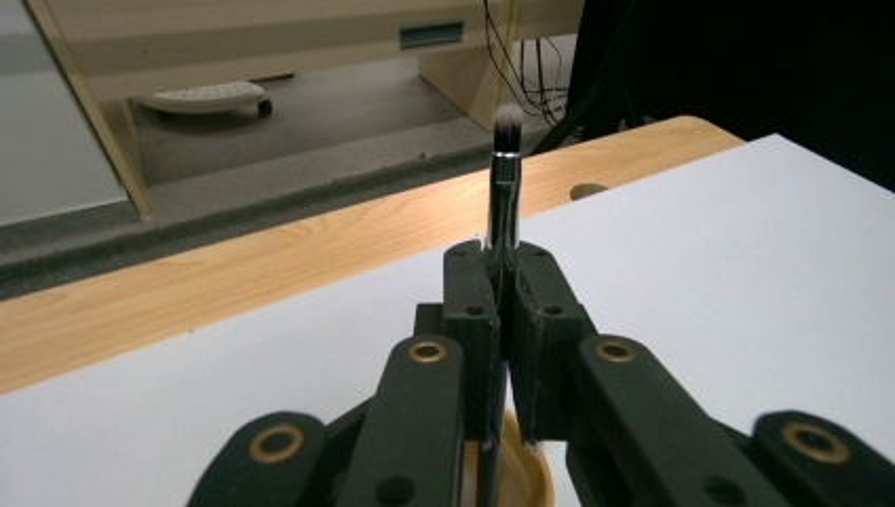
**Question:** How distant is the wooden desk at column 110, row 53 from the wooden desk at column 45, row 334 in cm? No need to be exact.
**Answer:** 103 cm

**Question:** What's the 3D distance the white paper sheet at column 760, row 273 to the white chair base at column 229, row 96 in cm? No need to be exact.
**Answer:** 166 cm

